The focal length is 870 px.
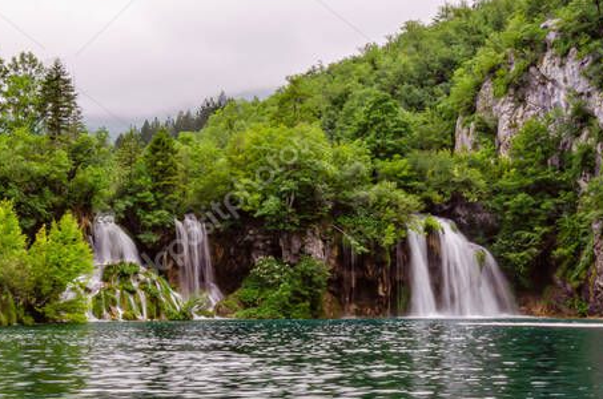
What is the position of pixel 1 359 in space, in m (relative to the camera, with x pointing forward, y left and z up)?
(29.08, 10.46, -5.59)

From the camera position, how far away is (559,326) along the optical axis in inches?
2388

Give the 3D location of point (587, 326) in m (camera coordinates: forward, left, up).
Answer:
(61.70, -18.73, -8.64)

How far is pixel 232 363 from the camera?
29.3 m

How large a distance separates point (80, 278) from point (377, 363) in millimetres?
46455

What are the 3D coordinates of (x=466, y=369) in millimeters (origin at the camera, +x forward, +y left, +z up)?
(27269, -4903, -5178)

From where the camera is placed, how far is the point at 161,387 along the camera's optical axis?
2145 cm

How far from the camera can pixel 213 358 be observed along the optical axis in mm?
31393

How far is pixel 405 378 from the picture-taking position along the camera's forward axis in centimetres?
2442

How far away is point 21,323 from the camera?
6199cm

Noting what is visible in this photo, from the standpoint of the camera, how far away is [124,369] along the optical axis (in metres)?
26.6

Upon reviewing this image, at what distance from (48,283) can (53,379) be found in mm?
44738

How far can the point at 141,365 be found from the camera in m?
28.1

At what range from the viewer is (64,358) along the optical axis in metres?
30.3
